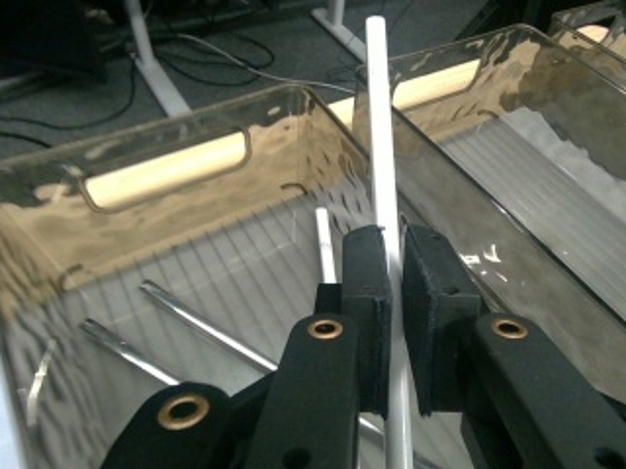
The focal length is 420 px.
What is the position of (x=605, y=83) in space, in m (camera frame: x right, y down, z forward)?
(0.197, -0.103, 0.267)

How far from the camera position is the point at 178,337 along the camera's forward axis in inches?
8.54

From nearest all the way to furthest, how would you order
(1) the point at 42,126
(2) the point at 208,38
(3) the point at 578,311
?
(3) the point at 578,311
(1) the point at 42,126
(2) the point at 208,38

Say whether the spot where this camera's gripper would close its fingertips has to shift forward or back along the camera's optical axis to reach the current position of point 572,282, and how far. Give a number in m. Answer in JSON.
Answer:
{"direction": "forward", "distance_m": 0.051}

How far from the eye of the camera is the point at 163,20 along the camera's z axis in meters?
1.62

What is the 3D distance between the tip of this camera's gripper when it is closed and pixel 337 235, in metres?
0.15

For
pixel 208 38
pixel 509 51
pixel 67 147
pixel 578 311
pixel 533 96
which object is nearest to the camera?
pixel 578 311

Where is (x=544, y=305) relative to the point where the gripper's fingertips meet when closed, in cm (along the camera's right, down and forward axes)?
(8.3, 2.5, 7.0)

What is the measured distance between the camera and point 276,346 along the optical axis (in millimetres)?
215

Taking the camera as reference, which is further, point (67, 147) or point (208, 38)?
point (208, 38)

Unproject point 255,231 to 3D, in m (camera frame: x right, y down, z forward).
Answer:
(-0.034, -0.002, 0.259)

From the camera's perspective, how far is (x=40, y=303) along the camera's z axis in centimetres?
19.2

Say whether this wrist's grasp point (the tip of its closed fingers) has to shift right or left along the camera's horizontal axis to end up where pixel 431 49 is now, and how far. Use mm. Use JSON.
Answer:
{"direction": "right", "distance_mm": 54}

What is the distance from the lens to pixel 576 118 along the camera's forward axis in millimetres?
294

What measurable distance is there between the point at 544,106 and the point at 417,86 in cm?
11.8

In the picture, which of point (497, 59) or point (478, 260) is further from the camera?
point (497, 59)

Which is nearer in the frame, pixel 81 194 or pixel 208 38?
pixel 81 194

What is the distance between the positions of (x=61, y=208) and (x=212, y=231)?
7.6 cm

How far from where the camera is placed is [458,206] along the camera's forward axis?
0.20 meters

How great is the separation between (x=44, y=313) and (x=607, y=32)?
492 mm

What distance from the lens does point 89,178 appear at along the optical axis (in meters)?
0.21

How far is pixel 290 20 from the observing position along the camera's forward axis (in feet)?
5.65

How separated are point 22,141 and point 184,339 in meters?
1.35

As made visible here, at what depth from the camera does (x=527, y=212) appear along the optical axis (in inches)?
11.08

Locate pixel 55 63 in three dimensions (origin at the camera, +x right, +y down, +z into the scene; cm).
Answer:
(-70.3, -47.2, 122.3)

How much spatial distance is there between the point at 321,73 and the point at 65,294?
4.693ft

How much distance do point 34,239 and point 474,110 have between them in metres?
0.31
